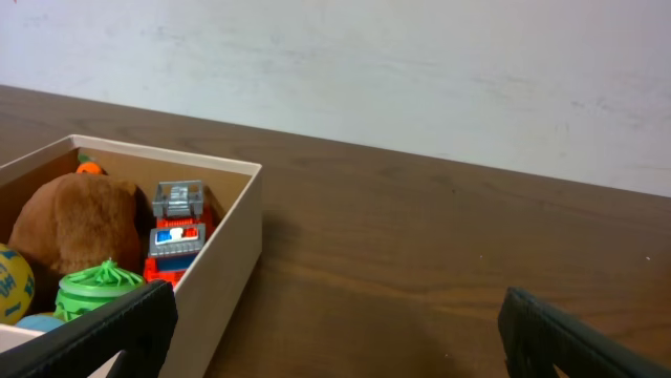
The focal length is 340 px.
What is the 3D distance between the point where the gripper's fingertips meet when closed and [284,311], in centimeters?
21.5

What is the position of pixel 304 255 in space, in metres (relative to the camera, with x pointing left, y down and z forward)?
(0.029, 0.071, 0.356)

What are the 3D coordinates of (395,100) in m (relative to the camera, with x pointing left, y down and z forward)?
(-0.106, -0.145, 0.567)

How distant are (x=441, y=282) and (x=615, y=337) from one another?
6.18 inches

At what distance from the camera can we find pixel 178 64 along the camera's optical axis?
1.951 ft

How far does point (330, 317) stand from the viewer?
0.963 ft

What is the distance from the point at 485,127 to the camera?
56.7 cm

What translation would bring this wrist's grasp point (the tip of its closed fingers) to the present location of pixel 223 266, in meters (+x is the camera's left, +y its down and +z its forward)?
(0.076, 0.020, 0.144)

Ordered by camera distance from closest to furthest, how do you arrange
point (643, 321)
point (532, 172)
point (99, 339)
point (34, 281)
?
point (99, 339)
point (34, 281)
point (643, 321)
point (532, 172)

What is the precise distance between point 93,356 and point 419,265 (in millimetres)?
331

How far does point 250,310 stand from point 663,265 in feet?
1.590

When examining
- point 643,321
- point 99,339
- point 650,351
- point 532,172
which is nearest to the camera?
point 99,339

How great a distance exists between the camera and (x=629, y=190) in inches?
22.77

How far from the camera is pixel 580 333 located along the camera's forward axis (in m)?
0.066

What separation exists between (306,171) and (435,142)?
0.241m

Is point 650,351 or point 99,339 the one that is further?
point 650,351

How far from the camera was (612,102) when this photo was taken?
52.0cm

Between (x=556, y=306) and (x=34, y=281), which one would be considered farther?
(x=556, y=306)

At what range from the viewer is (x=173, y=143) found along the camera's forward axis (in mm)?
537

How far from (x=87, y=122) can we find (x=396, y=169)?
52.6 cm

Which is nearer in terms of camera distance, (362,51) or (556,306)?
(556,306)

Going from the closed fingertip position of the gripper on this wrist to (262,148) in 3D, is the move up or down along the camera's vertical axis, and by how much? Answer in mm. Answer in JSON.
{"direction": "up", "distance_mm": 98}

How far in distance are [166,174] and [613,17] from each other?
61.2 cm

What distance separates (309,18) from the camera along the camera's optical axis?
20.51 inches

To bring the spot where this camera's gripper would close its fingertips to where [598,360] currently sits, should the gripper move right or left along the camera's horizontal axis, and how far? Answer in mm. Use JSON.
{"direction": "right", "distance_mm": 47}

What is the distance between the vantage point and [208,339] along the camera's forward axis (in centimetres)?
23.3

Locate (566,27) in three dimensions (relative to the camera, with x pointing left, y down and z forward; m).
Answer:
(-0.337, -0.229, 0.484)
